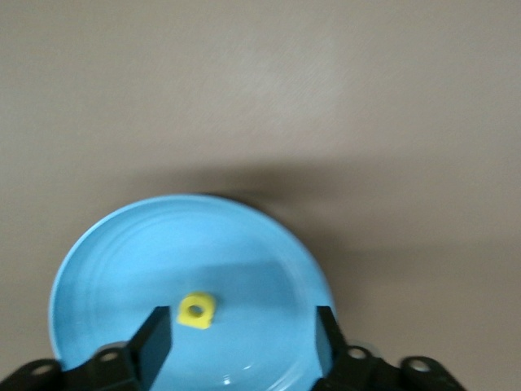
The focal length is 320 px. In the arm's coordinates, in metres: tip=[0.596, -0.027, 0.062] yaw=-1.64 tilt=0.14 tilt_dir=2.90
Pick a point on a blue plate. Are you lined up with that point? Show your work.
Blue plate: pixel (161, 248)
Spot straight below the gripper: (250, 265)
Offset right in the image ≈ -0.064 m
Offset up in the image ≈ 0.014 m
Image right, in the arm's axes = (cos(yaw), sin(yaw)) = (cos(-1.64), sin(-1.64)) = (-0.069, -0.998)
Image up, in the arm's axes = (-sin(yaw), cos(yaw)) = (0.998, -0.069)
Move = offset right · image right + offset up · image up = -0.064 · (-0.069, -0.998) + 0.014 · (0.998, -0.069) = (0.018, 0.063) m
Goal = tip + move = (0.596, -0.027) + (0.018, 0.063) = (0.614, 0.036) m
Distance to move = √(0.018² + 0.063²) = 0.066 m
Lined up (within 0.02 m)? 0.066 ≥ 0.02, so no
